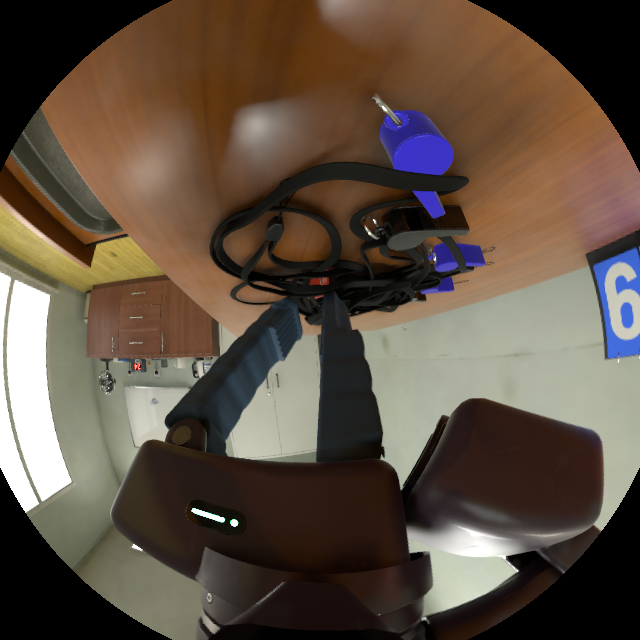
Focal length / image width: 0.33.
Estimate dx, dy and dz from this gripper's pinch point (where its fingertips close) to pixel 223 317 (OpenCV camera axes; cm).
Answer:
(-16.6, 0.6, 13.7)

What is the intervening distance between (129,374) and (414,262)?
2890 mm

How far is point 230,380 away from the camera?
107 millimetres

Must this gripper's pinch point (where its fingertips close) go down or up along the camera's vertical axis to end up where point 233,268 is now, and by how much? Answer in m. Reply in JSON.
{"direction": "up", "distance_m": 0.028}

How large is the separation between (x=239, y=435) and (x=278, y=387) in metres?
0.591

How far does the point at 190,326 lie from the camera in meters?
1.639

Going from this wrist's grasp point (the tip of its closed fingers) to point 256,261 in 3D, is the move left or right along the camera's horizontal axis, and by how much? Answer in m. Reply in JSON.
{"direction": "left", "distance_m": 0.045}

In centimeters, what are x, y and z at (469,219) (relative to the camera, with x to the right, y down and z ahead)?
(9.5, -6.4, 10.1)

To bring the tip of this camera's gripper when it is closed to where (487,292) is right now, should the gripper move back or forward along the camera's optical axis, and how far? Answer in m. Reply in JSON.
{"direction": "forward", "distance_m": 0.123}

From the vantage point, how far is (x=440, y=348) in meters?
0.678

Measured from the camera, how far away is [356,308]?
25.5cm

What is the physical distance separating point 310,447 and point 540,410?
1.896 m

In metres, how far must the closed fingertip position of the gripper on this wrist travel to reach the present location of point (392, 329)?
0.883

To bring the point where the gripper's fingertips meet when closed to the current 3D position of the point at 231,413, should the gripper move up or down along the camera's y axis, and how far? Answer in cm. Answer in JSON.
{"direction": "down", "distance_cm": 6.3}

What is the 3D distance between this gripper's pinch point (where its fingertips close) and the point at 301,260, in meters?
0.054

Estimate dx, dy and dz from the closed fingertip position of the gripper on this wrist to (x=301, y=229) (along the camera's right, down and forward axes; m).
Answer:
(-0.015, -0.041, -0.079)

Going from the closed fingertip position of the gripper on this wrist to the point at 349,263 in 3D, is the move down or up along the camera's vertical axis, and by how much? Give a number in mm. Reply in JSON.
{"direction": "up", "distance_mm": 34}

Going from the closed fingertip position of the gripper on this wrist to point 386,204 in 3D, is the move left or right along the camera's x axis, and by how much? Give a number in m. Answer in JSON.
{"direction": "right", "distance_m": 0.027}

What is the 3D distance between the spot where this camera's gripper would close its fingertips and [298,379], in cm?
176.6

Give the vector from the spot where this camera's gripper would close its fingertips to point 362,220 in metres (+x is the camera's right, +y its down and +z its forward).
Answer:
(0.019, -0.046, -0.084)
